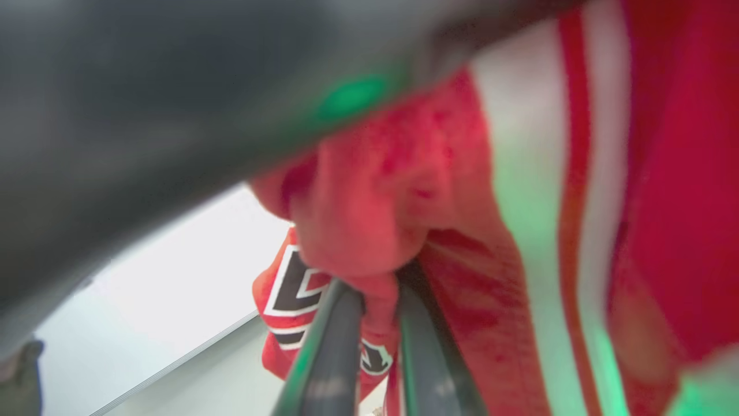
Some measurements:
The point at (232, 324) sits 61.6cm from the camera.
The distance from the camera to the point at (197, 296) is 53.7cm.
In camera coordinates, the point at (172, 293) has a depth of 50.2cm.
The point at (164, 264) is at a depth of 47.6cm.
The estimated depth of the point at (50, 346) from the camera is 48.4cm.
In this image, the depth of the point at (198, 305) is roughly 54.5cm.
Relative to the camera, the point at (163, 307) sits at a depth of 50.0cm.
